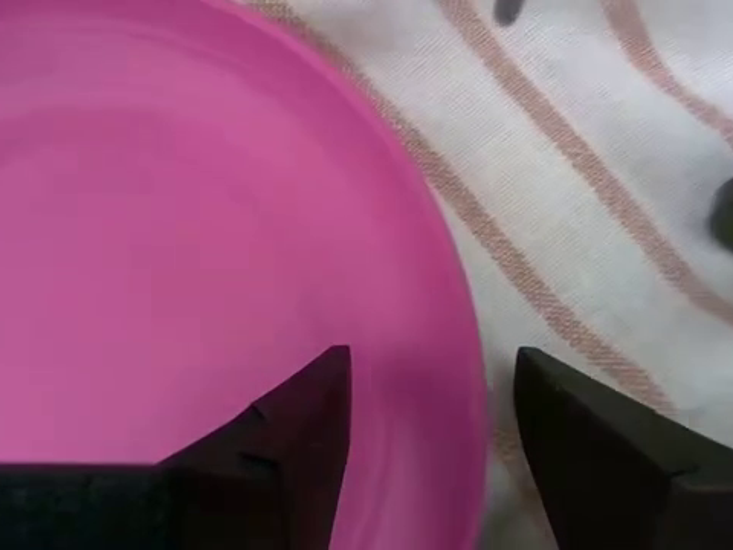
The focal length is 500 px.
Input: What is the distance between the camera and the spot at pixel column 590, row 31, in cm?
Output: 12.9 cm.
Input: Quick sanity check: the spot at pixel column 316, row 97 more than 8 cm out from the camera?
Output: Yes.
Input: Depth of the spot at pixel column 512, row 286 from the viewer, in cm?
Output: 11.6 cm.
